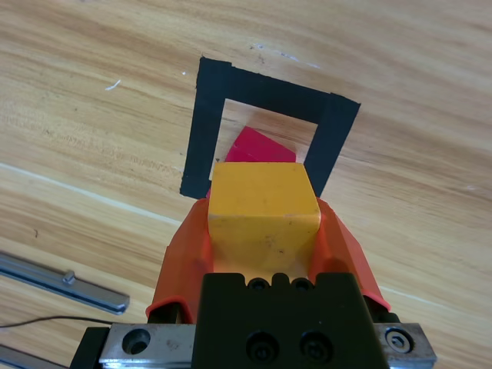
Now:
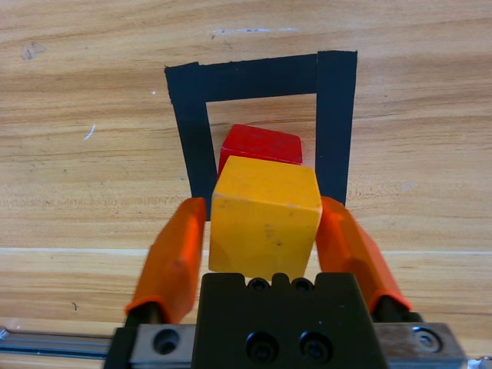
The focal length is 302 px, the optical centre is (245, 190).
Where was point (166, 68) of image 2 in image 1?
[202, 57]
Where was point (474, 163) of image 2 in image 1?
[417, 221]
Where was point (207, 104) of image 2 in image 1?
[226, 100]
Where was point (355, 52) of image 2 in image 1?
[359, 104]
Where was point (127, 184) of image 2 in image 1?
[130, 142]
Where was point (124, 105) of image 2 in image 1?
[153, 74]
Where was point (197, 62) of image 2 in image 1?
[230, 63]
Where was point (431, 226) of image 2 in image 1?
[370, 260]
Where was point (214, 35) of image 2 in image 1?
[253, 47]
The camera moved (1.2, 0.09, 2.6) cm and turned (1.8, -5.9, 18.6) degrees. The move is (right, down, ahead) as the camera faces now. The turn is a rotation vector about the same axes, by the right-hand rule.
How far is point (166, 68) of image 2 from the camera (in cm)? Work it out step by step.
Same point in image 1: (202, 57)
Lens distortion: small
Corrected for the turn = (202, 57) rotated by (-1.8, 5.9, -18.6) degrees = (196, 85)
Shift in x = 196 - 166 = 30 px
Pixels from centre = 196 - 245 = -49 px
Depth = (focal length * move right - pixels from centre * move ahead) / shift = (302 * 1.2 - (-49) * 2.6) / 30 = (362.4 - (-127.4)) / 30 = 489.8 / 30 = 16.3 cm
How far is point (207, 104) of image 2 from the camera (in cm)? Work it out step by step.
Same point in image 1: (226, 100)
Lens distortion: small
Corrected for the turn = (226, 100) rotated by (-1.8, 5.9, -18.6) degrees = (231, 116)
Shift in x = 231 - 207 = 24 px
Pixels from centre = 231 - 245 = -14 px
Depth = (focal length * move right - pixels from centre * move ahead) / shift = (302 * 1.2 - (-14) * 2.6) / 24 = (362.4 - (-36.4)) / 24 = 398.8 / 24 = 16.6 cm
